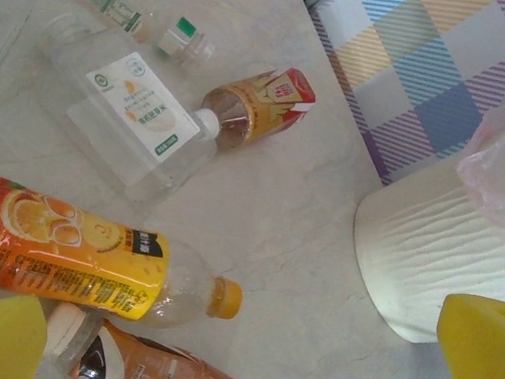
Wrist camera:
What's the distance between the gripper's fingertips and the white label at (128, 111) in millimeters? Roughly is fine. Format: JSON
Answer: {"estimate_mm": 241}
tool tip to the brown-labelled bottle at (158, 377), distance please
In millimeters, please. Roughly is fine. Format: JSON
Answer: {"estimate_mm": 183}
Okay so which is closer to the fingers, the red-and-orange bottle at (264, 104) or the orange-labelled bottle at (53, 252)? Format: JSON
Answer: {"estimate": "orange-labelled bottle"}
